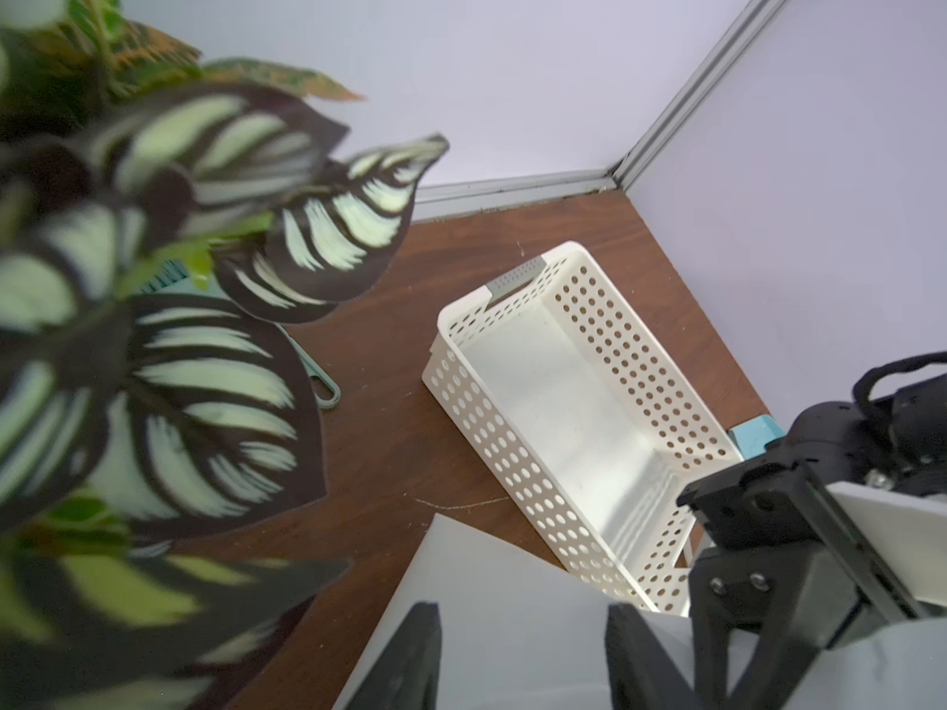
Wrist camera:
- Are my fingertips within 20in of the white perforated basket seen at (495, 289)? True or false?
- True
